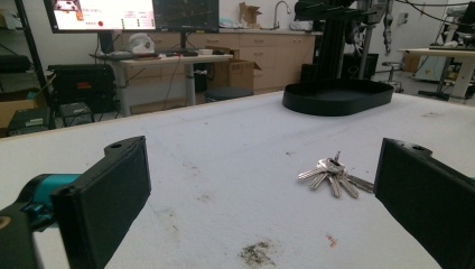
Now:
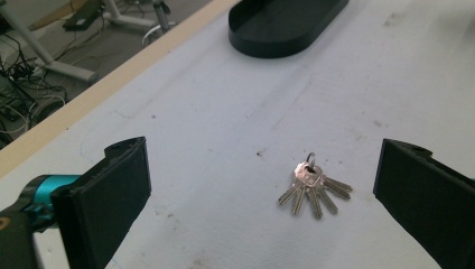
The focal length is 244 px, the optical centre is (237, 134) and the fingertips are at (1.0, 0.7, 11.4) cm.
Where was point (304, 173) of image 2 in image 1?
[328, 163]
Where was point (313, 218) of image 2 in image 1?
[332, 196]
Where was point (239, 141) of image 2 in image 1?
[272, 145]
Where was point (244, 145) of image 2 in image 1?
[277, 147]
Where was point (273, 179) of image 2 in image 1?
[297, 168]
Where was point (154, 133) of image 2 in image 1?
[201, 130]
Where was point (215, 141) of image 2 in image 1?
[251, 142]
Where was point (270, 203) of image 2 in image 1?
[290, 180]
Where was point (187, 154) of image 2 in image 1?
[225, 143]
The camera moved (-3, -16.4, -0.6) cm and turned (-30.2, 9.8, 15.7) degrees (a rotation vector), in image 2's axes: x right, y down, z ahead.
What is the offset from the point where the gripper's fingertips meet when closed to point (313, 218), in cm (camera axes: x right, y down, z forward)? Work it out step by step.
In image 1: (332, 196)
Lens distortion: small
Corrected for the turn = (332, 196) rotated by (30.2, -9.8, -15.7) degrees = (283, 43)
Parallax in y = 43 - 218 = -175 px
Pixels from centre = 43 - 134 = -91 px
Depth = (focal length * move down - pixels from centre * move ahead) / parallax = (244 * (-16.4) - (-91) * (-0.6)) / (-175) = (-4001.6 - 54.6) / (-175) = -4056.2 / (-175) = 23.2 cm
Right of the camera = (x - centre x) * depth / focal length = (313 - 237) * 23.2 / 244 = 7.2 cm
Down from the camera = (y - centre y) * depth / focal length = (218 - 134) * 23.2 / 244 = 8.0 cm
From the fingertips = (right, down, depth) - fingertips = (7.2, 8.0, 23.2) - (1.0, 0.7, 11.4) = (6.2, 7.3, 11.8) cm
Between the fingers? no
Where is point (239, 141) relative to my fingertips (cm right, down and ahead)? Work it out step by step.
In image 1: (272, 145)
Lens distortion: small
Corrected for the turn = (272, 145) rotated by (30.2, -9.8, -15.7) degrees = (214, 3)
Parallax in y = 3 - 141 = -138 px
Pixels from centre = 3 - 134 = -131 px
Depth = (focal length * move down - pixels from centre * move ahead) / parallax = (244 * (-16.4) - (-131) * (-0.6)) / (-138) = (-4001.6 - 78.6) / (-138) = -4080.2 / (-138) = 29.6 cm
Right of the camera = (x - centre x) * depth / focal length = (239 - 237) * 29.6 / 244 = 0.2 cm
Down from the camera = (y - centre y) * depth / focal length = (141 - 134) * 29.6 / 244 = 0.8 cm
From the fingertips = (right, down, depth) - fingertips = (0.2, 0.8, 29.6) - (1.0, 0.7, 11.4) = (-0.8, 0.1, 18.2) cm
Between the fingers? no
